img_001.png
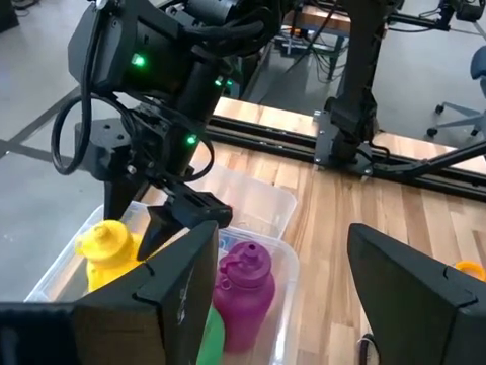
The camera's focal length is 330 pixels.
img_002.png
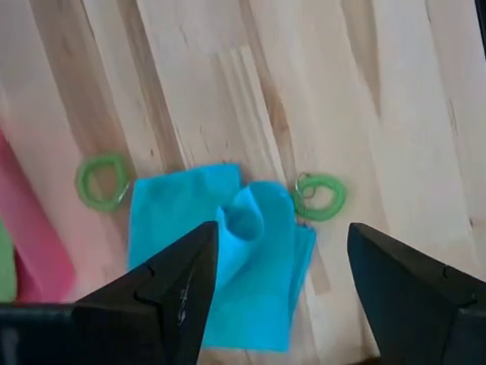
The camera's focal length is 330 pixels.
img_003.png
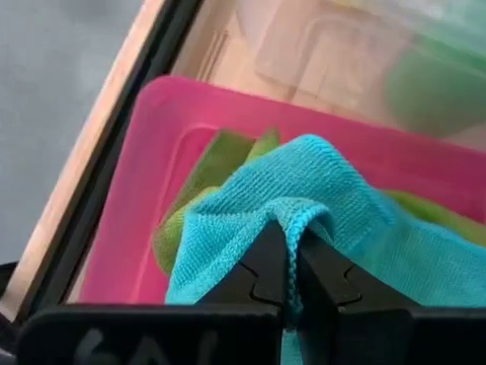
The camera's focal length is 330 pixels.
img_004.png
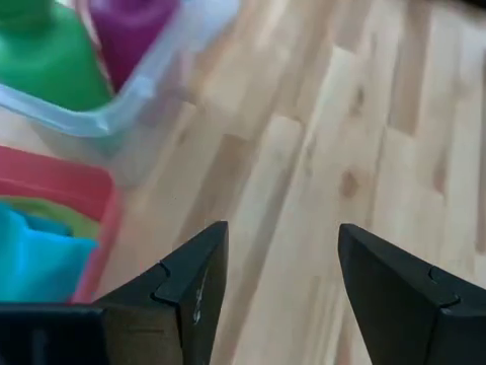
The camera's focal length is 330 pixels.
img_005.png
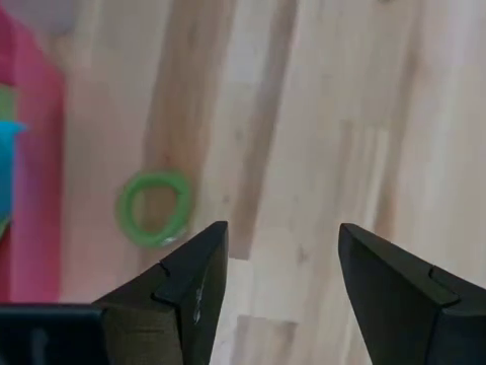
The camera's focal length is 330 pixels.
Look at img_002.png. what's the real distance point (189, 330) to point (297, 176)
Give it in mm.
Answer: ~251 mm
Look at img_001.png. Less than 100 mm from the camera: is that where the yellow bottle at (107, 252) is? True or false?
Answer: False
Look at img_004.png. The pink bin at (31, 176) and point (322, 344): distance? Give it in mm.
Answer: ~304 mm
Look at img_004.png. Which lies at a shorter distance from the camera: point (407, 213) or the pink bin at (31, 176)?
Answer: The pink bin at (31, 176)
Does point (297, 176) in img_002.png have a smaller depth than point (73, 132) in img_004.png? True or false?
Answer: False
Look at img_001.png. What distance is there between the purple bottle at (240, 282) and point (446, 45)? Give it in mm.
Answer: ~4173 mm
